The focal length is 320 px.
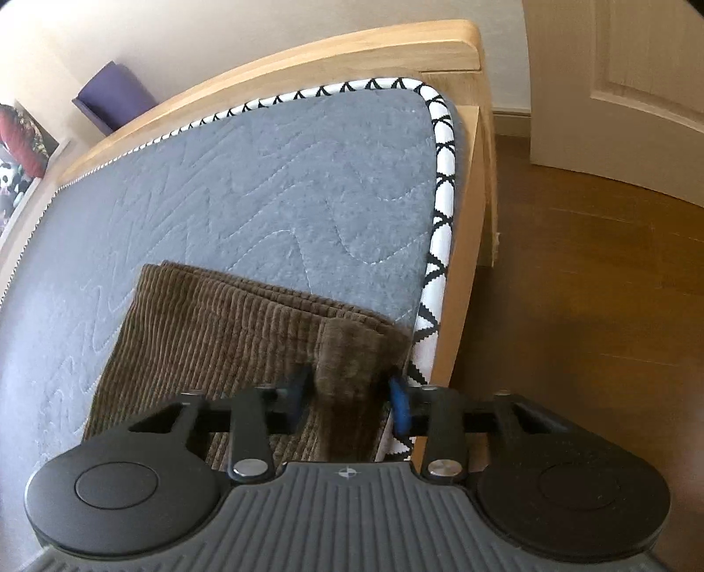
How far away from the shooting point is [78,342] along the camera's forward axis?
0.37 meters

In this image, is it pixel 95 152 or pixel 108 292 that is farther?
pixel 95 152

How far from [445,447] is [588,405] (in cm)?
67.7

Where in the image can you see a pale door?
(625, 66)

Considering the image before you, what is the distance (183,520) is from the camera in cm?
4.0

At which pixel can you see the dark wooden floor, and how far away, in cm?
(594, 286), 62.1 cm

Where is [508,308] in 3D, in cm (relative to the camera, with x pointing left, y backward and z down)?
(-35.5, -67.6, 3.6)

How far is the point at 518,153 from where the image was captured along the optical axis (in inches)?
34.11

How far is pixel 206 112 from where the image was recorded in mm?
469

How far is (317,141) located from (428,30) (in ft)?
0.69

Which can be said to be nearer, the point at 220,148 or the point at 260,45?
the point at 220,148

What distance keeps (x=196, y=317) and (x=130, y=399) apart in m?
0.10

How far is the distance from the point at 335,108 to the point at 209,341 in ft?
0.98

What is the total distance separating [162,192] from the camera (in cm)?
44.8

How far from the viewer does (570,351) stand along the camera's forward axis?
1.913 ft

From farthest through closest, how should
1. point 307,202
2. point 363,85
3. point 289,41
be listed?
point 289,41
point 363,85
point 307,202

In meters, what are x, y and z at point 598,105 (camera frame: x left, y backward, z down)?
(-0.618, -0.546, -0.458)

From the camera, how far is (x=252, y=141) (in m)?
0.39

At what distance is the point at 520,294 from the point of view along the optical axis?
681mm
